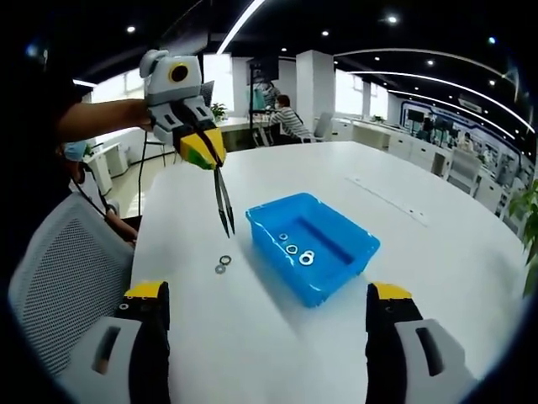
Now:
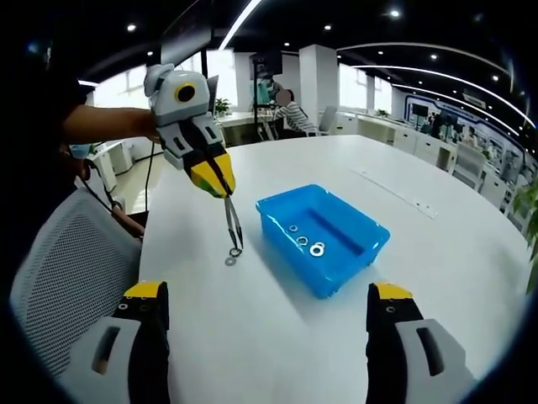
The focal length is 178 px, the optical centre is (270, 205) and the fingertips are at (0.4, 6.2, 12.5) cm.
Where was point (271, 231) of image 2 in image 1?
[260, 239]
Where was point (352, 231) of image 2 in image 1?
[343, 240]
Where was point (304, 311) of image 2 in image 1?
[293, 320]
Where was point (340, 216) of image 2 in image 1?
[331, 225]
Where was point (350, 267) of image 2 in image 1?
[340, 276]
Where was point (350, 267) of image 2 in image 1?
[339, 276]
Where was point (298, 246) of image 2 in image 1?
[287, 254]
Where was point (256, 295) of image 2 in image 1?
[245, 302]
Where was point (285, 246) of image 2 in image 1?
[274, 254]
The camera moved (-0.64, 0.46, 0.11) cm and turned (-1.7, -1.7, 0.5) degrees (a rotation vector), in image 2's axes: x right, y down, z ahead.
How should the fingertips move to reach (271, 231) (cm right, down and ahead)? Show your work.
Same point in image 1: (260, 239)
Lens distortion: small
Corrected for the turn = (260, 239) rotated by (1.7, 1.7, -0.5) degrees = (266, 234)
Disparity in x = 266 − 271 = -5 px, too small to triangulate
Estimated depth ≈ 25.5 cm
Right of the camera = (x − centre x) × depth / focal length = (271 − 270) × 25.5 / 178 = 0.1 cm
Down from the camera = (y − centre y) × depth / focal length = (231 − 205) × 25.5 / 178 = 3.7 cm
From the fingertips = (right, down, depth) − fingertips = (0.1, 3.7, 25.5) − (0.4, 6.2, 12.5) = (-0.3, -2.5, 13.0) cm
Between the fingers? no
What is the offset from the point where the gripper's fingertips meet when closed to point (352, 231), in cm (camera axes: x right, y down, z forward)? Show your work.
Same point in image 1: (343, 240)
Lens distortion: small
Corrected for the turn = (343, 240) rotated by (1.7, 1.7, -0.5) degrees = (349, 234)
Disparity in x = 349 − 352 = -3 px, too small to triangulate
Estimated depth ≈ 25.2 cm
Right of the camera ≈ 12.7 cm
Down from the camera ≈ 3.9 cm
From the fingertips = (right, down, depth) − fingertips = (12.7, 3.9, 25.2) − (0.4, 6.2, 12.5) = (12.3, -2.3, 12.7) cm
Between the fingers? no
